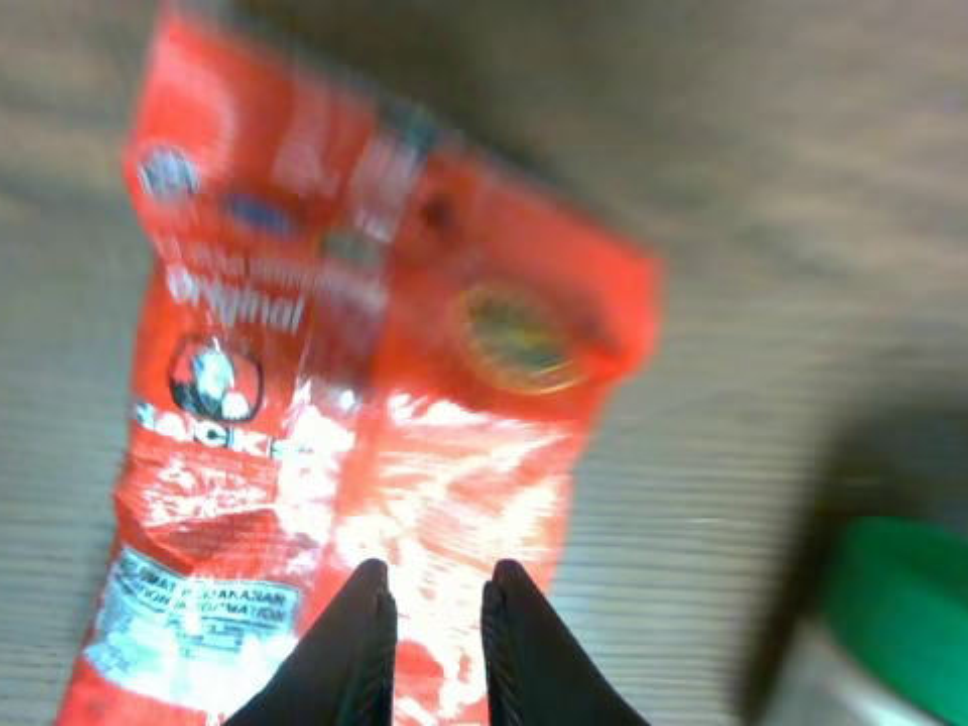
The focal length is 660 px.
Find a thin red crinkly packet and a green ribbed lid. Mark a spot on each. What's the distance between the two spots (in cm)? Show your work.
Thin red crinkly packet: at (398, 315), depth ~ 14.1 cm
Green ribbed lid: at (948, 616), depth ~ 13.6 cm
Difference across the image ~ 13.2 cm
Depth difference = 14.1 - 13.6 = 0.5 cm
Total distance = sqrt(difference across the image**2 + depth difference**2) = sqrt(13.2**2 + 0.5**2) = 13.2 cm
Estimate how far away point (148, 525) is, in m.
0.143
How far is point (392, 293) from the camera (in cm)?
14.0
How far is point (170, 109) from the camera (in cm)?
13.1
